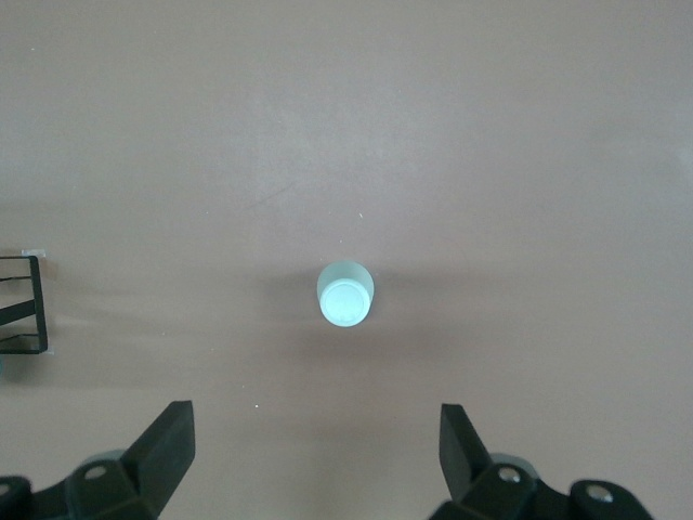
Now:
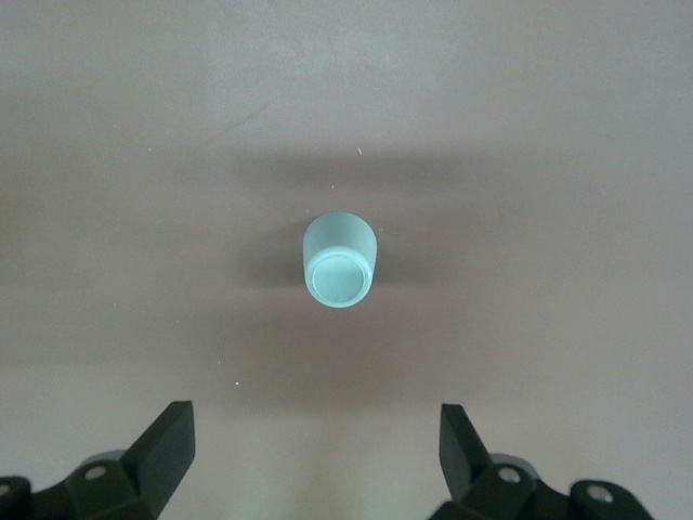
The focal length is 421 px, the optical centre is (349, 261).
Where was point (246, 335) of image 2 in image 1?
[267, 361]
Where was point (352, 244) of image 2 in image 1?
[355, 278]
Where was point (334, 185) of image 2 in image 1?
[341, 240]
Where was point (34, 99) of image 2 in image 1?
[130, 177]
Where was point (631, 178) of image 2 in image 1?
[562, 236]
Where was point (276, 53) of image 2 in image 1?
[303, 148]
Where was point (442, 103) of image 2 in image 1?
[419, 182]
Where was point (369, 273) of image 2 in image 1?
[368, 300]
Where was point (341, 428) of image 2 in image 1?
[344, 450]
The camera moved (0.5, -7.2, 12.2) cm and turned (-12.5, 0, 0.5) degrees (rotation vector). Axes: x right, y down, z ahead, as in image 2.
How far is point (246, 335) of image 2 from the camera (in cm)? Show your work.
In image 1: (267, 361)
Lens distortion: small
Without the rotation = (267, 361) rotated by (12.5, 0, -0.5) degrees = (270, 268)
Disparity in y = 268 − 335 = -67 px
Pixels from centre = 268 − 261 = 7 px
Depth = (focal length × move down − pixels from centre × move ahead) ÷ disparity = (421 × (-7.2) − 7 × 12.2) ÷ (-67) = (-3031.2 − 85.4) ÷ (-67) = -3116.6 ÷ (-67) = 46.5 cm
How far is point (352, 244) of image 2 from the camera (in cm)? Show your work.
In image 1: (355, 278)
Lens distortion: small
Without the rotation = (355, 278) rotated by (12.5, 0, -0.5) degrees = (355, 185)
Disparity in y = 185 − 244 = -59 px
Pixels from centre = 185 − 261 = -76 px
Depth = (focal length × move down − pixels from centre × move ahead) ÷ disparity = (421 × (-7.2) − (-76) × 12.2) ÷ (-59) = (-3031.2 − (-927.2)) ÷ (-59) = -2104 ÷ (-59) = 35.7 cm
